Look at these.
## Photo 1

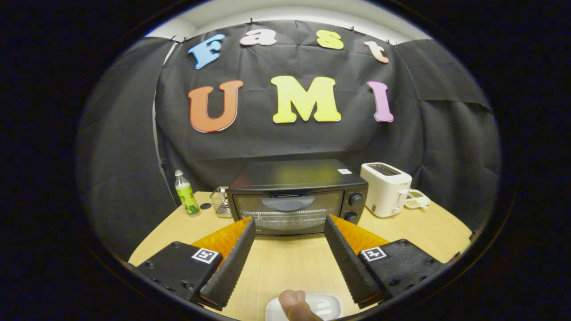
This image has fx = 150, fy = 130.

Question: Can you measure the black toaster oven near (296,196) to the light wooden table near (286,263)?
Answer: 186 millimetres

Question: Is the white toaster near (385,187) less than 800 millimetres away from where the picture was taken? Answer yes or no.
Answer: yes

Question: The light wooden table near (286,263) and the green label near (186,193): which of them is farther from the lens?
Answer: the green label

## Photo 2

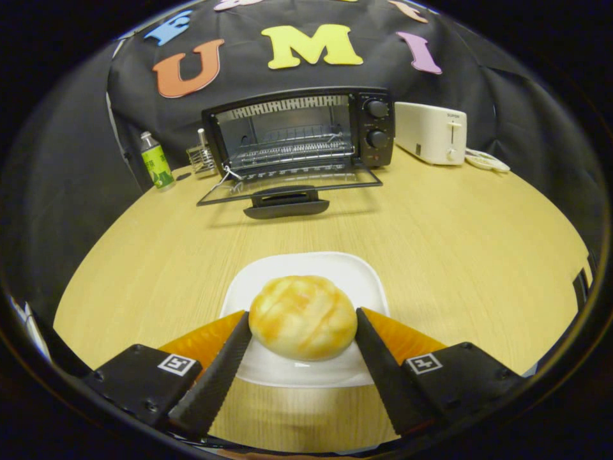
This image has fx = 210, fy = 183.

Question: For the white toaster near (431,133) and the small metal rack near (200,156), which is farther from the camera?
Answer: the small metal rack

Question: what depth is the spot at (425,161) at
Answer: 396 millimetres

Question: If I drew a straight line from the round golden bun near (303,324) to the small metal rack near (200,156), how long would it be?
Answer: 504 millimetres

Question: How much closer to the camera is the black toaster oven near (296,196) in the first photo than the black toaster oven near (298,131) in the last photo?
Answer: 219 millimetres

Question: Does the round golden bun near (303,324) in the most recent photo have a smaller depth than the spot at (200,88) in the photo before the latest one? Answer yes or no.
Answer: yes

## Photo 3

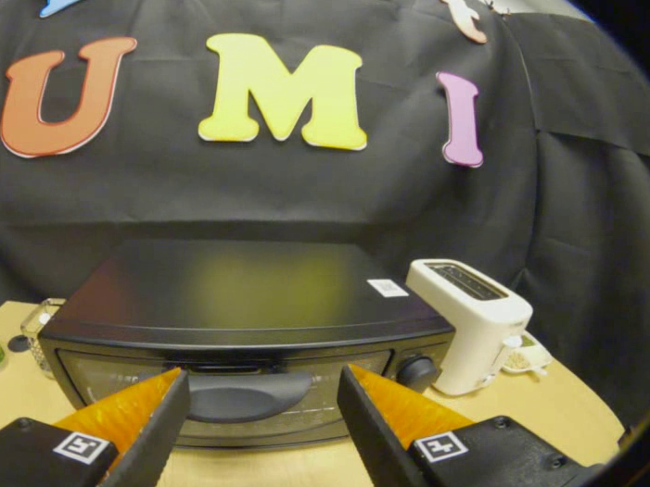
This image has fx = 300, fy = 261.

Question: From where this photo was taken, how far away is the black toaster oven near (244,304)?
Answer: 216 millimetres

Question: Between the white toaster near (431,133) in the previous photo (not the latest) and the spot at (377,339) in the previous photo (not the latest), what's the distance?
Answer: 446 millimetres

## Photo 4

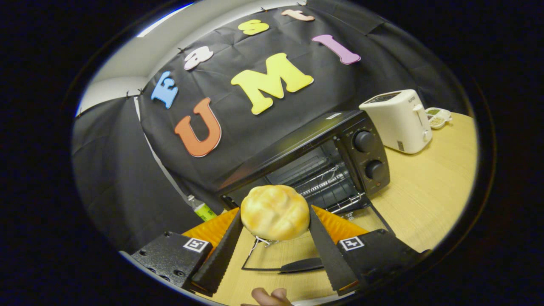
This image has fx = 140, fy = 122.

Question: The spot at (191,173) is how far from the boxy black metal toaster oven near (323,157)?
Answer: 701 millimetres

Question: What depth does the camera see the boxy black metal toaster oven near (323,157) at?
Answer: 399 millimetres

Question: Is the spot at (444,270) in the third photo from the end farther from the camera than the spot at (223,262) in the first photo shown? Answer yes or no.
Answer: yes

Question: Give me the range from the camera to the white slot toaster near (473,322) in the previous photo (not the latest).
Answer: 325 millimetres

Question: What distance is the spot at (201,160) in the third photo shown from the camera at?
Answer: 495 millimetres

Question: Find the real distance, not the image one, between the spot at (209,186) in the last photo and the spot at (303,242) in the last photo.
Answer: 638 millimetres

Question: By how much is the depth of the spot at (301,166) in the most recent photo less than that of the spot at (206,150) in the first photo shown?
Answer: 210 millimetres

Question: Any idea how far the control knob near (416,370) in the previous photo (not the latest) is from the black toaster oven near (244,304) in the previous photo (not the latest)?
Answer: 149 millimetres

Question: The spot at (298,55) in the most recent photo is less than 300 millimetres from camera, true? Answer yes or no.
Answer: no

